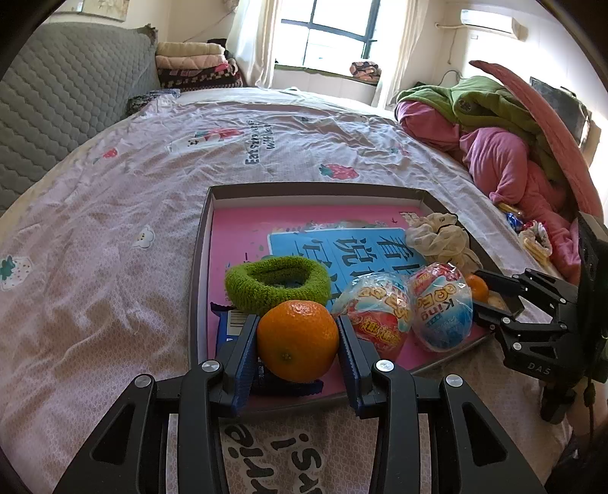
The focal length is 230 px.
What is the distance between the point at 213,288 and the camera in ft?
0.60

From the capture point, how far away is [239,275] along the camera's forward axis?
0.486ft

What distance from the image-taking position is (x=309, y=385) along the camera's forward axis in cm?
12.3

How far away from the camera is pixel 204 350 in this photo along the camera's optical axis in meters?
0.13

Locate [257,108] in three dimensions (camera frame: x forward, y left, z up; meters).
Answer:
(0.616, 0.135, 0.479)

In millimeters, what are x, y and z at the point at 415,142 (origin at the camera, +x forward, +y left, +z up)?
(584, -349, 358)

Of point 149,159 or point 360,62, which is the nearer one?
point 149,159

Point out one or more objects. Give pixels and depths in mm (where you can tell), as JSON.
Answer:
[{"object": "flat grey tray", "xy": [198, 273], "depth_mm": 165}, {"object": "fuzzy green ring", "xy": [276, 281]}, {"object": "round bumpy orange", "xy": [297, 340], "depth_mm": 94}]

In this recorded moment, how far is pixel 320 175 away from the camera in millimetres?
354

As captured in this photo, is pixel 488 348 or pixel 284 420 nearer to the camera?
pixel 284 420

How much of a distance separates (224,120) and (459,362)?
0.65 m

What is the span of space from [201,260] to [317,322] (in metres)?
0.12

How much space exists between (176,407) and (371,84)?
10.761 feet

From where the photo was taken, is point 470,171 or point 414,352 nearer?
point 414,352

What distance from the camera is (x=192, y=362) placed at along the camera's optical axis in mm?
110

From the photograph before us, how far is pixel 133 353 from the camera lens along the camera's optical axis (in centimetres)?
12.9

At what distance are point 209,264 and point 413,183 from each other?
39.9 centimetres

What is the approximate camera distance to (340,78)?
2150mm
